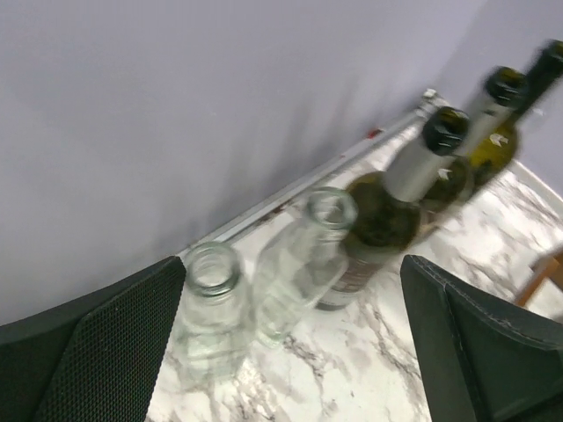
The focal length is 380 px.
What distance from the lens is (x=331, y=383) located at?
0.411 m

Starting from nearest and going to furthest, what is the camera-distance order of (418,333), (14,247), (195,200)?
(418,333)
(14,247)
(195,200)

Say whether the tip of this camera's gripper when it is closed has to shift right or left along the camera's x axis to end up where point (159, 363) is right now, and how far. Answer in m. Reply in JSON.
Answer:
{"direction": "left", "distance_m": 0.045}

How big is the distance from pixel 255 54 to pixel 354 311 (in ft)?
1.010

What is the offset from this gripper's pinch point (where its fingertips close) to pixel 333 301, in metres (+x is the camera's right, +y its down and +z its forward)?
(0.053, 0.079, 0.262)

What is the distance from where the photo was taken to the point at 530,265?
527 mm

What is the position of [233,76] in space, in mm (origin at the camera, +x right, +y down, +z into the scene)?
(-38, -108, 312)

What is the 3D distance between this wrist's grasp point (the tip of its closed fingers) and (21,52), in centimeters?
17.2

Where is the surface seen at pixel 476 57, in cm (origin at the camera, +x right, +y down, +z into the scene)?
(32.7, -25.8, 61.6)

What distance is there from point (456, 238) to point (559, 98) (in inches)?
10.74

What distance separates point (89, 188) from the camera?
0.982ft

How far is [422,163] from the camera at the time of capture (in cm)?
23.1

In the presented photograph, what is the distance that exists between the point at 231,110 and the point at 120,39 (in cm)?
12.8

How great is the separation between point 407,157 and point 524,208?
464mm

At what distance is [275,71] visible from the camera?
13.48 inches

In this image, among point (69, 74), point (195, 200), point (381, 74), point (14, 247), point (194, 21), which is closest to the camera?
point (69, 74)

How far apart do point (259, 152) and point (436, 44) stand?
343 millimetres

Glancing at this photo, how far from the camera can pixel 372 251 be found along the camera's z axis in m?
0.300

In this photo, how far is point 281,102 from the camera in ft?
1.271

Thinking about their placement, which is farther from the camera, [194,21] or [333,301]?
[333,301]

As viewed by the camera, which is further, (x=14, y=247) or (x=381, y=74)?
(x=381, y=74)

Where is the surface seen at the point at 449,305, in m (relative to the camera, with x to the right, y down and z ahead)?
(0.045, 0.025, 0.099)

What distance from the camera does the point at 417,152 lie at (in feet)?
0.752

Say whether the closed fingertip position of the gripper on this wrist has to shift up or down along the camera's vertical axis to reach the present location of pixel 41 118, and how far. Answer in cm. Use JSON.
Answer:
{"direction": "up", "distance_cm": 7.5}

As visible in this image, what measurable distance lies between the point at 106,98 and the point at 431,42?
1.536ft

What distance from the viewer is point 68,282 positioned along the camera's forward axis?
0.380 m
